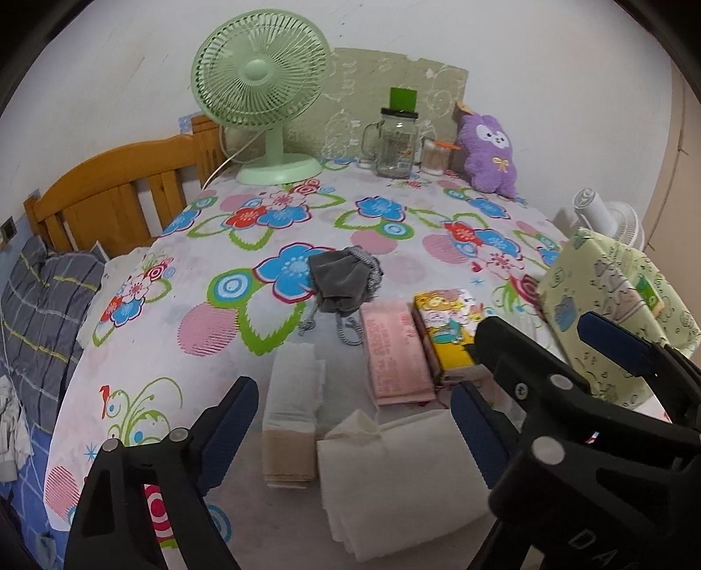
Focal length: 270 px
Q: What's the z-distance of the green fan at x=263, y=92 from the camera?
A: 28.1 cm.
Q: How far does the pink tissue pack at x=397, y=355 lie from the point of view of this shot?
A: 18.1 cm.
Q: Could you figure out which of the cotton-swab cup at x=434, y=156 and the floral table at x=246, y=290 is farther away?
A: The cotton-swab cup.
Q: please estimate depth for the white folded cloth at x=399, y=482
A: 11.4 cm.
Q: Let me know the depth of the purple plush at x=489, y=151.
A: 45.4 cm.
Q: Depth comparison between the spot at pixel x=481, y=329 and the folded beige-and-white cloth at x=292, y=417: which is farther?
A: The folded beige-and-white cloth at x=292, y=417.
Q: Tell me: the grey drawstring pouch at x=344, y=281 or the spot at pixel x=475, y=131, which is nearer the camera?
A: The grey drawstring pouch at x=344, y=281.
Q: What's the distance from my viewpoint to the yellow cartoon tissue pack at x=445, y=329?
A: 18.2 cm.
